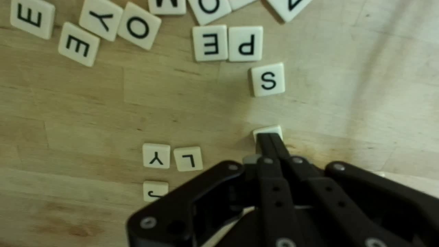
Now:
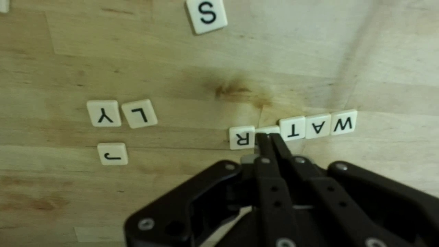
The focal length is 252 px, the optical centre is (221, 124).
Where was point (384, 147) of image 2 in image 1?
hidden
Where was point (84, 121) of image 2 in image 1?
[136, 160]
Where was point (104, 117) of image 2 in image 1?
[156, 159]
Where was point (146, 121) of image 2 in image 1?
[193, 166]
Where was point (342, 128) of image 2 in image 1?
hidden
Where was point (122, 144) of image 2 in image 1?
[166, 184]
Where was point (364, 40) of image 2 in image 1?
[407, 113]
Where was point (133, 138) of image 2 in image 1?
[177, 179]
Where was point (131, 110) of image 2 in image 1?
[181, 156]
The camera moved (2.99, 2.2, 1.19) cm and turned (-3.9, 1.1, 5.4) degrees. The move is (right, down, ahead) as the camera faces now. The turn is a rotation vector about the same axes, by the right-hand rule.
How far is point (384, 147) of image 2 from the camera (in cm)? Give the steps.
Match in image 1: hidden, so can't triangulate
Estimated depth ≈ 20.8 cm
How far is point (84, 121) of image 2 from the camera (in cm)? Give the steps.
Match in image 1: (136, 160)
Lens distortion: small
Without the rotation = (136, 160) rotated by (3.9, -1.1, -5.4) degrees = (134, 151)
Shift in x = 134 - 84 = 50 px
Pixels from centre = 134 - 221 = -87 px
Depth = (focal length * move right - pixels from centre * move ahead) / shift = (252 * 2.99 - (-87) * 1.19) / 50 = (753.48 - (-103.53)) / 50 = 857.01 / 50 = 17.1 cm
